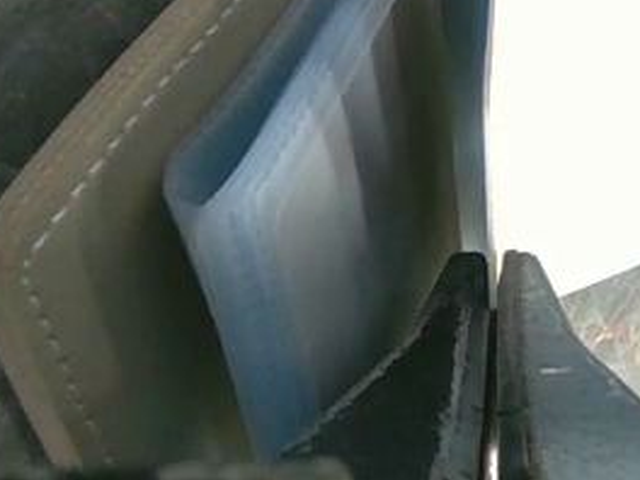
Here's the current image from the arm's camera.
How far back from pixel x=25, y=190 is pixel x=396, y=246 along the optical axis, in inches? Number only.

1.4

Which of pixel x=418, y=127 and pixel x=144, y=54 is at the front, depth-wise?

pixel x=144, y=54

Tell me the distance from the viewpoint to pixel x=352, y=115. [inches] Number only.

4.7

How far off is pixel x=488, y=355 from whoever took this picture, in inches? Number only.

4.2

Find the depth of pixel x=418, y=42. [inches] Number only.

5.3

